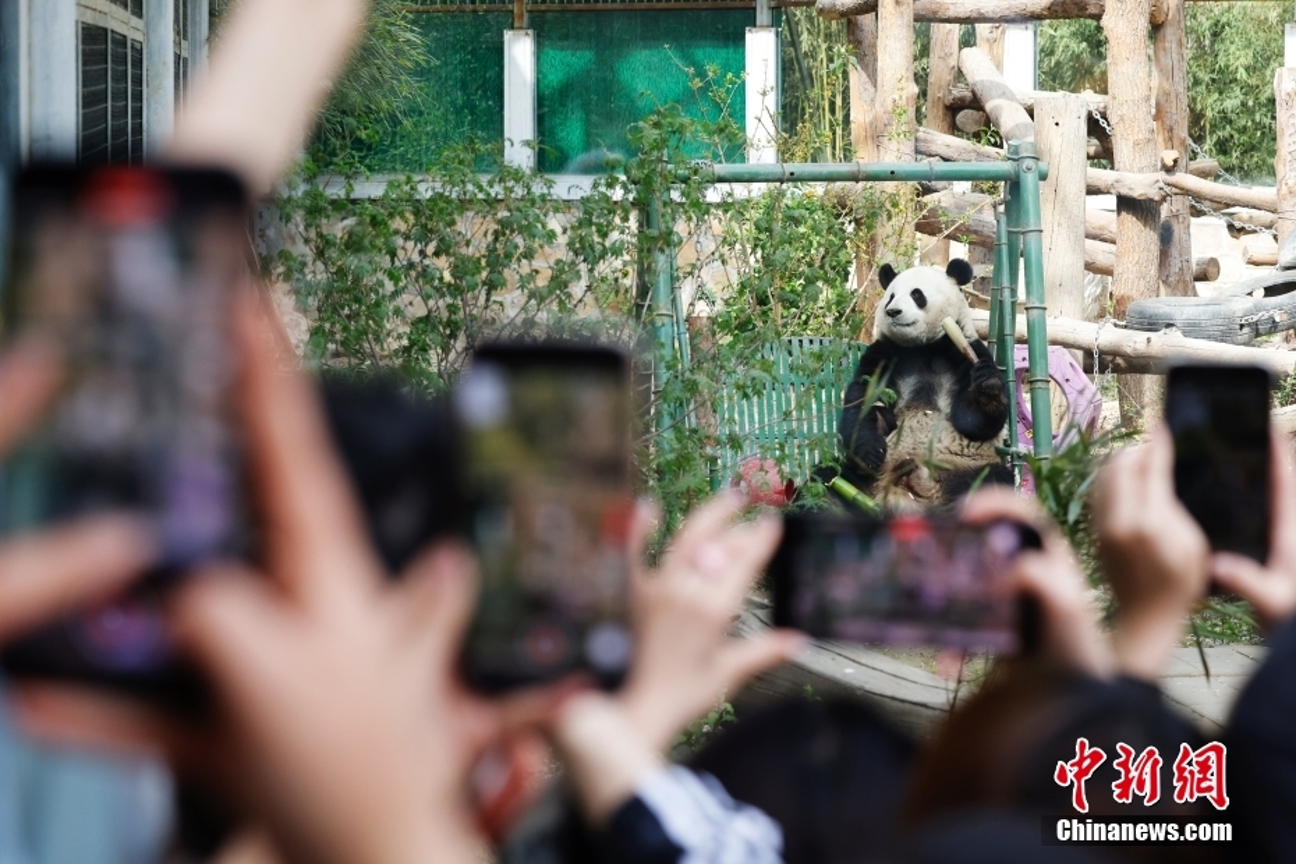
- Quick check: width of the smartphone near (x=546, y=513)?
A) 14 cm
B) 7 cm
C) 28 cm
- B
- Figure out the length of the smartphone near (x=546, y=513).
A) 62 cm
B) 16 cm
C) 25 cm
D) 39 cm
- B
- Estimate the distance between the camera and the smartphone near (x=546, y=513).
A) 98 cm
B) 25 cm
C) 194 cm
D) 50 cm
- A
